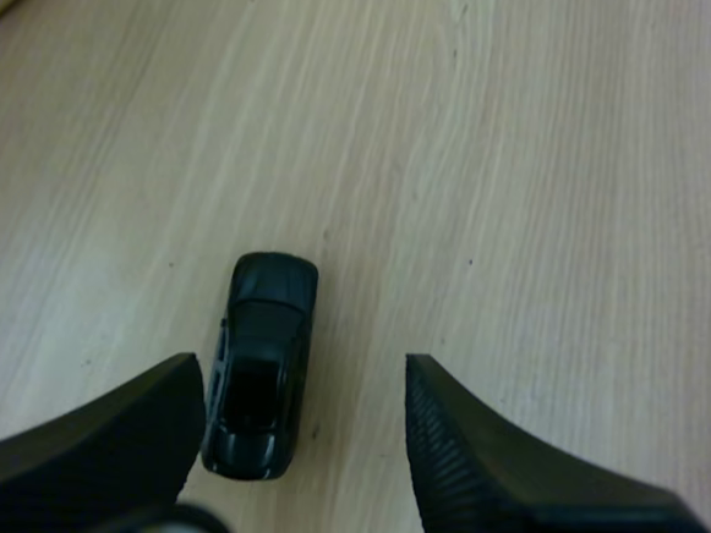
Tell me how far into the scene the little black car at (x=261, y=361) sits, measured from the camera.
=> About 13.3 cm from the camera.
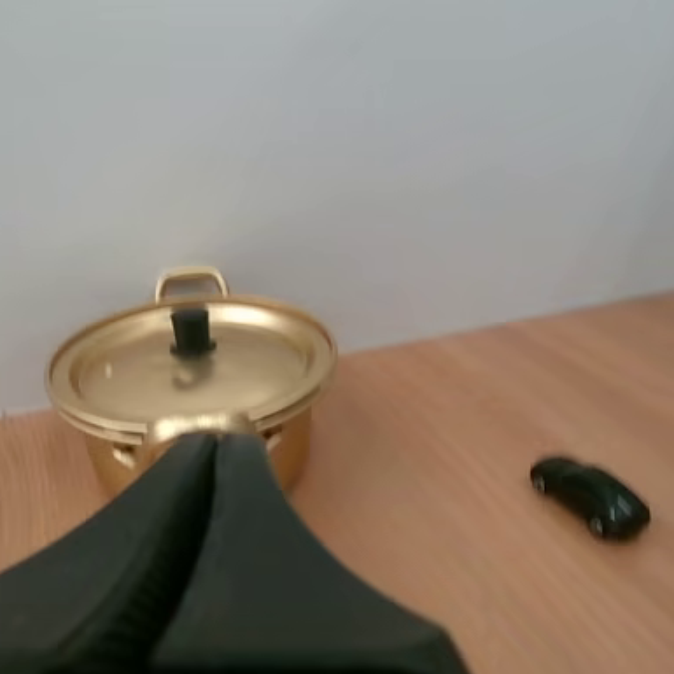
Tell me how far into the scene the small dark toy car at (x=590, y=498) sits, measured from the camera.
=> About 35.5 cm from the camera.
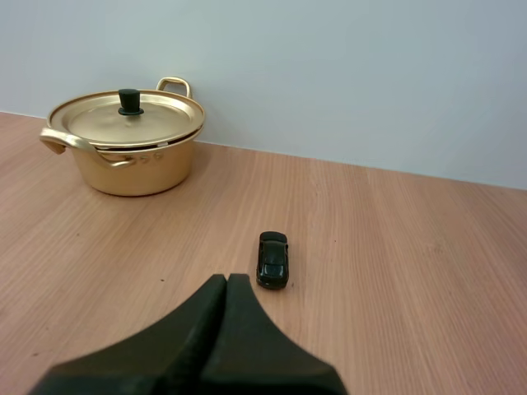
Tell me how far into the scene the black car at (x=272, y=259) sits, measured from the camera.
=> About 27.3 cm from the camera.
